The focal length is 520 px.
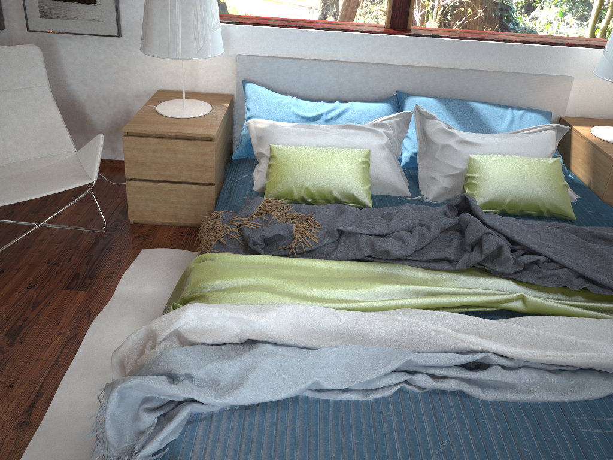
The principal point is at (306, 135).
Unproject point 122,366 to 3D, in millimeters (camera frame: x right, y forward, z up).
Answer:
(-521, 1478, -654)

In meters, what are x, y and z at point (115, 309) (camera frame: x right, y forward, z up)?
(-0.73, 2.01, -0.67)

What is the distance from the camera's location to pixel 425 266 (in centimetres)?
178

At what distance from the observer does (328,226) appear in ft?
6.47

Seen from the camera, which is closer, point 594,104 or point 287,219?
point 287,219

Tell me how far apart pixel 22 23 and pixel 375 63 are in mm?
1947

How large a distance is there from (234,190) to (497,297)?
123 centimetres

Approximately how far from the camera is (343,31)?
2.87 meters

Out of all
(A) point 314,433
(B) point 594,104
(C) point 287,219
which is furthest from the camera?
(B) point 594,104

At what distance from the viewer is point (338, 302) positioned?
158 centimetres

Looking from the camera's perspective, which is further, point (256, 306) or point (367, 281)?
point (367, 281)

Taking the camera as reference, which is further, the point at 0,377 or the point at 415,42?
the point at 415,42

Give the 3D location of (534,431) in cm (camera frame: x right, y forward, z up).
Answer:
(57, 131, -74)

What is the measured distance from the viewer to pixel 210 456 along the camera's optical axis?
119cm

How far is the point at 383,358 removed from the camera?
143 cm

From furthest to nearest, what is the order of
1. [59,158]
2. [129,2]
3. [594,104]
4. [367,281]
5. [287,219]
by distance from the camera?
[594,104]
[129,2]
[59,158]
[287,219]
[367,281]

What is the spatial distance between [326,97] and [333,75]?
0.13m

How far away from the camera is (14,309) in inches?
78.8

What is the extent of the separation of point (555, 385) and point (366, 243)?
70 centimetres

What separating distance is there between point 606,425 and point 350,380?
0.66 meters

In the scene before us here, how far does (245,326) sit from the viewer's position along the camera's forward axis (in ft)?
4.84

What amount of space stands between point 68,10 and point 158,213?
1207 millimetres

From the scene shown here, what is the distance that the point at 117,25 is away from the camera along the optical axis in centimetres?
281
